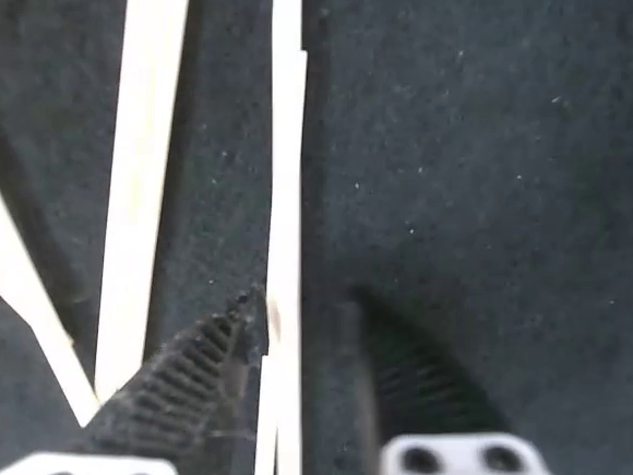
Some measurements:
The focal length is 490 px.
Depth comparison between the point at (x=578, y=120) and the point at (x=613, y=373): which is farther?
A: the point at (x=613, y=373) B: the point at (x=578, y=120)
A
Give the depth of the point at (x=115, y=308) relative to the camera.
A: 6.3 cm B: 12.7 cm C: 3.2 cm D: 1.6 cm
B
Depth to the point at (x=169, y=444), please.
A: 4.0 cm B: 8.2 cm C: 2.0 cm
B
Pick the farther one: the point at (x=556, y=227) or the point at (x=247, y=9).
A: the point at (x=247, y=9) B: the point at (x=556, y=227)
B
